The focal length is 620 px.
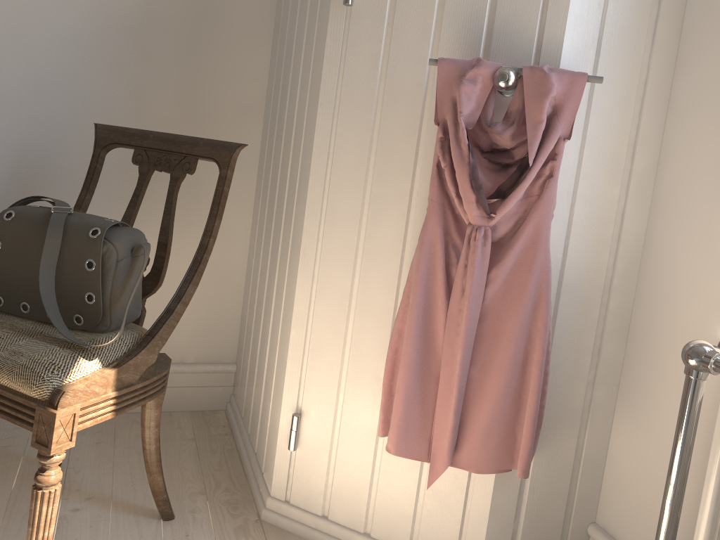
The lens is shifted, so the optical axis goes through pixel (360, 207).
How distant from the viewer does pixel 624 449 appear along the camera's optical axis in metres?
1.33

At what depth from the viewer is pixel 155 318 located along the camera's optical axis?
195cm

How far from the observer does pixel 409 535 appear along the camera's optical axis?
4.45ft

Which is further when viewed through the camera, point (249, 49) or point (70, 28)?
point (249, 49)

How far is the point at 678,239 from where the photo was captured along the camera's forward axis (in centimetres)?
124

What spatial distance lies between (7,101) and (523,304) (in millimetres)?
1484

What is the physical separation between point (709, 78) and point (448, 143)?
0.52m

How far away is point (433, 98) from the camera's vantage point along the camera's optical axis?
4.26ft

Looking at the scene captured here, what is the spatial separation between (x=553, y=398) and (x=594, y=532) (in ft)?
1.11

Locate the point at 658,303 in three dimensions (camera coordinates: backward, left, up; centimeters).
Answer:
(-128, -61, -20)

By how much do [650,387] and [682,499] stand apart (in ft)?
0.79

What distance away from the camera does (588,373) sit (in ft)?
4.33

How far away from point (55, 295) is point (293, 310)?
1.66 feet

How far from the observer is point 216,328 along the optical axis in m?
2.02

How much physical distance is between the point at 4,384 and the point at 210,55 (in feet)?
3.72

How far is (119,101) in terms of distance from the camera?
1827 millimetres

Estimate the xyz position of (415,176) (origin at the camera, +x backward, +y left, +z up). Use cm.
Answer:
(-133, -12, 7)

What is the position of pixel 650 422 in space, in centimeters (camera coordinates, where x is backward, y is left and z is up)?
(-127, -59, -44)

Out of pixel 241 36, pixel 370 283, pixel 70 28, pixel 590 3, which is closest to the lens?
pixel 590 3

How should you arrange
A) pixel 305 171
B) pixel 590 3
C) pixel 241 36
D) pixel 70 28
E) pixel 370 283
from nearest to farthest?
pixel 590 3 < pixel 370 283 < pixel 305 171 < pixel 70 28 < pixel 241 36

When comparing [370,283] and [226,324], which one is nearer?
[370,283]

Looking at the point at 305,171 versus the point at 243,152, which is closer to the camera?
the point at 305,171

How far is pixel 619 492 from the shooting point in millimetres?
1328
